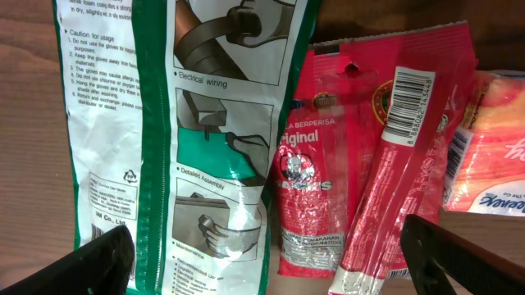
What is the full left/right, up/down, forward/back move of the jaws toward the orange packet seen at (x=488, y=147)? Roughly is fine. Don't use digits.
eleven centimetres right / two centimetres up / five centimetres forward
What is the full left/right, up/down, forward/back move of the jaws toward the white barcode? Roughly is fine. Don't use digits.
seven centimetres right / four centimetres up / four centimetres forward
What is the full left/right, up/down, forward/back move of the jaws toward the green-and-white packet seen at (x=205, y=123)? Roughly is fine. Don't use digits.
two centimetres left / three centimetres up / four centimetres forward
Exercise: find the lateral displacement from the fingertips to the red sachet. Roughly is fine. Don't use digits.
three centimetres right
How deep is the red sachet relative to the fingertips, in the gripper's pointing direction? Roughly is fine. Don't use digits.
five centimetres
